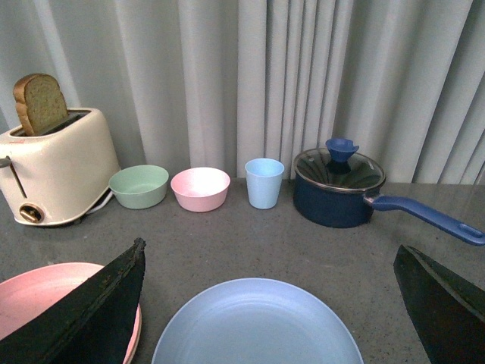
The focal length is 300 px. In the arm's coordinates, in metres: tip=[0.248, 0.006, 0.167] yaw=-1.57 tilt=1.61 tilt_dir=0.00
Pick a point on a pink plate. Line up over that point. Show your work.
Pink plate: pixel (38, 296)
Where the gripper would land: below the picture
Gap right in the picture ≈ -0.285 m
Gap up in the picture ≈ 0.204 m
Picture right, in the arm's axes = (cos(yaw), sin(yaw)) = (cos(-1.57), sin(-1.57)) = (0.001, -1.000)
Picture up, in the arm's axes = (-sin(yaw), cos(yaw)) = (1.000, 0.001)
Move = gap right * picture right + gap up * picture up = -0.285 * (0.001, -1.000) + 0.204 * (1.000, 0.001) = (0.204, 0.285) m
New position = tip + move = (0.248, 0.006) + (0.204, 0.285) = (0.452, 0.291) m
Distance to move = sqrt(0.204^2 + 0.285^2) = 0.350 m
Lined up before moving (within 0.02 m)? 0.350 >= 0.02, so no
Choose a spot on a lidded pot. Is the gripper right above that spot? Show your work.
Lidded pot: pixel (339, 190)
Where the gripper would land: below the picture
Gap right in the picture ≈ 0.147 m
Gap up in the picture ≈ 0.361 m
Picture right, in the arm's axes = (cos(yaw), sin(yaw)) = (cos(-1.57), sin(-1.57)) = (0.001, -1.000)
Picture up, in the arm's axes = (-sin(yaw), cos(yaw)) = (1.000, 0.001)
Move = gap right * picture right + gap up * picture up = 0.147 * (0.001, -1.000) + 0.361 * (1.000, 0.001) = (0.361, -0.147) m
New position = tip + move = (0.248, 0.006) + (0.361, -0.147) = (0.609, -0.141) m
Distance to move = sqrt(0.361^2 + (-0.147)^2) = 0.390 m
Lined up (within 0.02 m)? 0.390 >= 0.02, so no
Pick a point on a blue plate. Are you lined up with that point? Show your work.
Blue plate: pixel (258, 327)
Where the gripper would land: below the picture
Gap right in the picture ≈ 0.004 m
Gap up in the picture ≈ 0.171 m
Picture right, in the arm's axes = (cos(yaw), sin(yaw)) = (cos(-1.57), sin(-1.57)) = (0.001, -1.000)
Picture up, in the arm's axes = (-sin(yaw), cos(yaw)) = (1.000, 0.001)
Move = gap right * picture right + gap up * picture up = 0.004 * (0.001, -1.000) + 0.171 * (1.000, 0.001) = (0.171, -0.004) m
New position = tip + move = (0.248, 0.006) + (0.171, -0.004) = (0.419, 0.002) m
Distance to move = sqrt(0.171^2 + (-0.004)^2) = 0.171 m
Lined up (within 0.02 m)? 0.171 >= 0.02, so no
